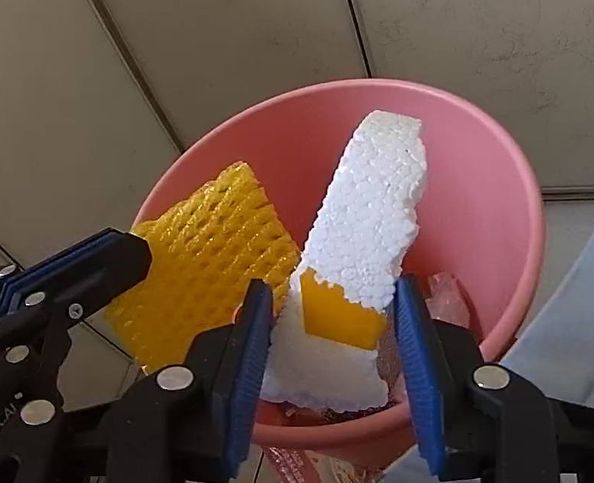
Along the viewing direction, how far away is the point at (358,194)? 5.1 inches
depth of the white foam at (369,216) 5.0 inches
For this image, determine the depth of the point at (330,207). 5.1 inches
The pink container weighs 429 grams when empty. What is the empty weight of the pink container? It weighs 429 grams when empty.
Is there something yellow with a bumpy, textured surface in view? Yes, there is a yellow piece with a bumpy, textured surface.
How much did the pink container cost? Can't tell from the photo.
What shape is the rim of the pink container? The rim is round.
